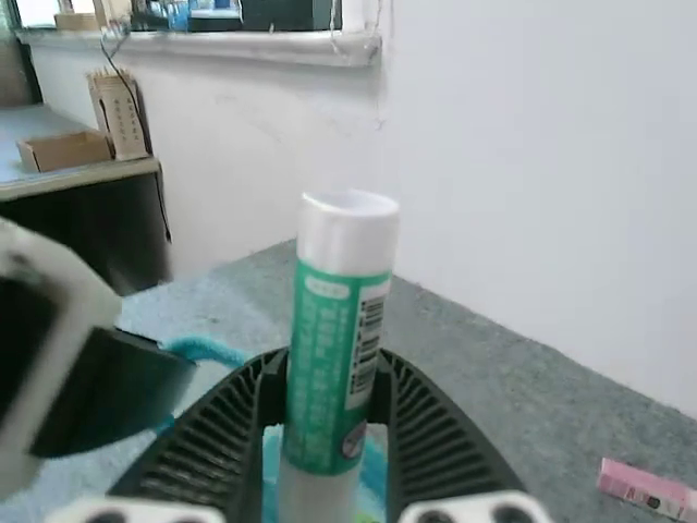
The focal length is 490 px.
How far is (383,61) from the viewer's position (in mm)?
569

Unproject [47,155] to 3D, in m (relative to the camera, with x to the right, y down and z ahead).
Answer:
(-0.759, -0.261, 1.200)

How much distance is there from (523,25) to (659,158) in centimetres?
16.2

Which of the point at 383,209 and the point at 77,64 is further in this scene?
the point at 77,64

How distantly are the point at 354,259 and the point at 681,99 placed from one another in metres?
0.380

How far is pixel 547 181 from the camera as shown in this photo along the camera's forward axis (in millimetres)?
468

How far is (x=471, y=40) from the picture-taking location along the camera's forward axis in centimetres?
47.6

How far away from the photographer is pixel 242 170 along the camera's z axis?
0.908 meters

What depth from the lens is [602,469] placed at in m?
0.380

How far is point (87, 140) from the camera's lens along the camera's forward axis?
4.028 ft

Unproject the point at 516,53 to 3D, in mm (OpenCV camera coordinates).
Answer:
(142, -188, 445)

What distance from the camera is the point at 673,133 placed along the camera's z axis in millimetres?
377

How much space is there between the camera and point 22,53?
1.748m

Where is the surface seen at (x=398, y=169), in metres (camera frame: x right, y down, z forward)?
(0.049, -0.116, 0.611)

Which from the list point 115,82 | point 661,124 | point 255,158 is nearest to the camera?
point 661,124

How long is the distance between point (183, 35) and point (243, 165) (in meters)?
0.244

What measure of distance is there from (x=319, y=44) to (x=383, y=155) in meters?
0.156

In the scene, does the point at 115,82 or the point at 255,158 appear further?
the point at 115,82

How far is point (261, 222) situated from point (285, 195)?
0.117 metres

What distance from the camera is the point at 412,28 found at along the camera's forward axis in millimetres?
523

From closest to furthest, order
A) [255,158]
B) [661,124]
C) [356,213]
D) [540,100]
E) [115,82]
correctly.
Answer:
[356,213], [661,124], [540,100], [255,158], [115,82]

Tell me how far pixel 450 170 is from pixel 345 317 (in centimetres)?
47.4

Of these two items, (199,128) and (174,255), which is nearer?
(199,128)
